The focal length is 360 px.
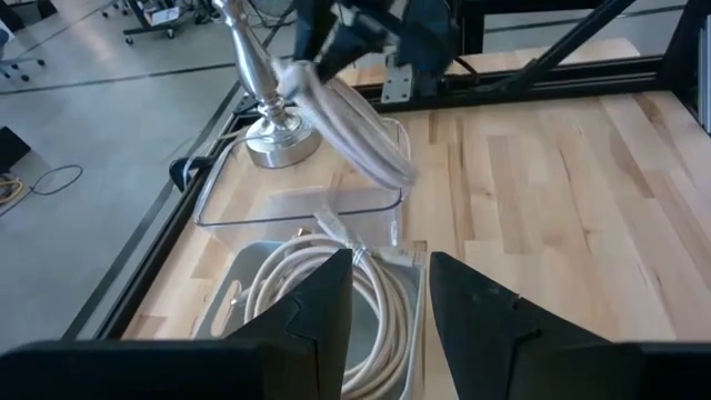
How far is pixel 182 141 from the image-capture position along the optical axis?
104.80 inches

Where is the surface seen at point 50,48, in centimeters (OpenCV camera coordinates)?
(-412.8, -208.4, 477.5)

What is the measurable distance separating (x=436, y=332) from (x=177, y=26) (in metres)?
5.27

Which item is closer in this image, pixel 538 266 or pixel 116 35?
pixel 538 266

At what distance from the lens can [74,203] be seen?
2387 millimetres

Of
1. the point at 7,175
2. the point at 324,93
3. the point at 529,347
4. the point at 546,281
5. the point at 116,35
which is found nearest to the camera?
the point at 529,347

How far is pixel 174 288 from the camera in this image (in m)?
0.47

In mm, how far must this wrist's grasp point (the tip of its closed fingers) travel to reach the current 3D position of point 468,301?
36

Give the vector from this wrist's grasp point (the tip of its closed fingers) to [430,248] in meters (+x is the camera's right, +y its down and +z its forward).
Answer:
(0.075, 0.034, 0.321)

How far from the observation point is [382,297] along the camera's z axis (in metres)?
0.30

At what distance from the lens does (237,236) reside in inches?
20.01

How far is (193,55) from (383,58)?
3733 mm

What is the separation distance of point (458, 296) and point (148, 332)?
0.46 m

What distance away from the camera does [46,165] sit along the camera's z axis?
2.80m

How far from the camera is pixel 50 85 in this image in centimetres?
396.2

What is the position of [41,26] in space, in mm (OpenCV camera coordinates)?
(-4547, -2550, 5121)

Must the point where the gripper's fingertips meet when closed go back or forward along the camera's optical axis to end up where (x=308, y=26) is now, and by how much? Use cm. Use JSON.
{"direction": "forward", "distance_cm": 16.6}

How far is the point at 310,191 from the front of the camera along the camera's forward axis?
1.798 ft

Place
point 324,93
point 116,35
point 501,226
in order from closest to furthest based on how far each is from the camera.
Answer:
point 324,93
point 501,226
point 116,35

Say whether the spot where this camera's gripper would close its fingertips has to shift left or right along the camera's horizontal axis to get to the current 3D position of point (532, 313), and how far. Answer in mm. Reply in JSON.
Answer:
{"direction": "right", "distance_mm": 22}

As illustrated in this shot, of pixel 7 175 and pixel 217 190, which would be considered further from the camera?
pixel 7 175

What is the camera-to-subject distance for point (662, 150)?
0.47m

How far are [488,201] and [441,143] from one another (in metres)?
0.14

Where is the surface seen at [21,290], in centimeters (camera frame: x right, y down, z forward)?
(-182.6, 46.8, 193.2)

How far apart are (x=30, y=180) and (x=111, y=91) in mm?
1250

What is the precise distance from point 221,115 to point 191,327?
2.71m

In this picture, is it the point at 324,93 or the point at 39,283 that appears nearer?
the point at 324,93
